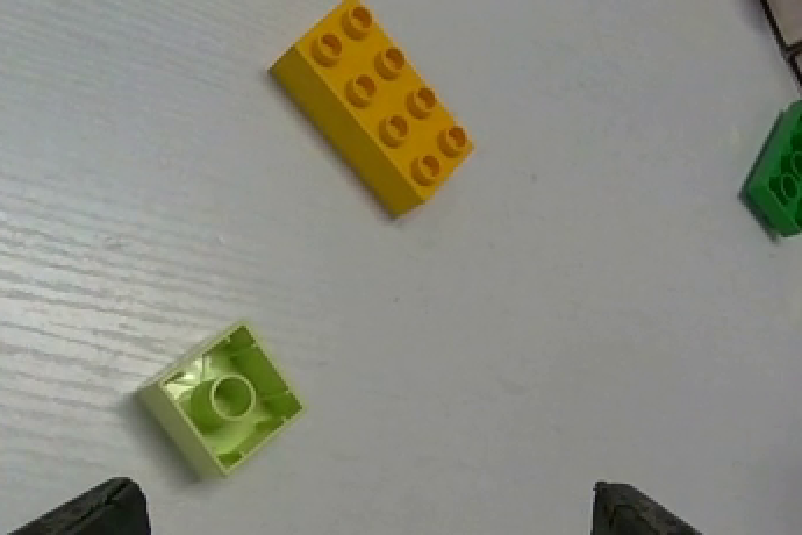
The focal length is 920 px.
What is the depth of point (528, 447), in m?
0.331
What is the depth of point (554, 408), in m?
0.339
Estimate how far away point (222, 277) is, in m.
0.276
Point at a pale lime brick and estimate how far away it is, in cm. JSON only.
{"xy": [222, 398], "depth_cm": 25.8}
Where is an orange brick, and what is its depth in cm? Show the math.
Location: (377, 103)
Edges: (309, 29), (441, 185)
Apparent span = sqrt((441 - 309)^2 + (185 - 29)^2) = 204 px
Real span ≈ 6.3 cm
Distance from the camera = focal length * real span / apparent span = 920 * 6.3 / 204 = 28.4 cm
